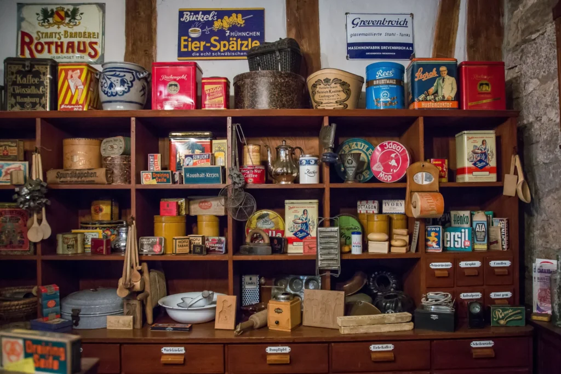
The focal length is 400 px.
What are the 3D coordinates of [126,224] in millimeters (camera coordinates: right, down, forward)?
(-1028, 252, 2656)

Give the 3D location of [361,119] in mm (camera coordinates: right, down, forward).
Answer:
(538, -453, 2654)

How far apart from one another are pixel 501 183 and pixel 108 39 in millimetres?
2996

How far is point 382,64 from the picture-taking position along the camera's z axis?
8.63 ft

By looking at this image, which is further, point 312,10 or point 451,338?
point 312,10

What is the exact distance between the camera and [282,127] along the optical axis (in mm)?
2891

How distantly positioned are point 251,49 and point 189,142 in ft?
2.51

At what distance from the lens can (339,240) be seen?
2.55 metres

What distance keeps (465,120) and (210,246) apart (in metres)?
1.92

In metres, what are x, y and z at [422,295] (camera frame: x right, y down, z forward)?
(0.90, 0.70, 2.54)

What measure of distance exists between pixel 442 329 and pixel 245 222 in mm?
1475

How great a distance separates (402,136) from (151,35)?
204 centimetres

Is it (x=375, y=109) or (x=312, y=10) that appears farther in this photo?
(x=312, y=10)

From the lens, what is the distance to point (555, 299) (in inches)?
89.4

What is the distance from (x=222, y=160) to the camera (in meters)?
2.71

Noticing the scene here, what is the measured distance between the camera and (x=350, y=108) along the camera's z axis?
262cm

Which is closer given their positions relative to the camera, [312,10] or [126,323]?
[126,323]

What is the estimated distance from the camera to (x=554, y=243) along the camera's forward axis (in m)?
2.51

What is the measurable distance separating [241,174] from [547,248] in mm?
2024

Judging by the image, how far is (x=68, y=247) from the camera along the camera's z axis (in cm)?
259

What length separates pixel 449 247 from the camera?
263 cm
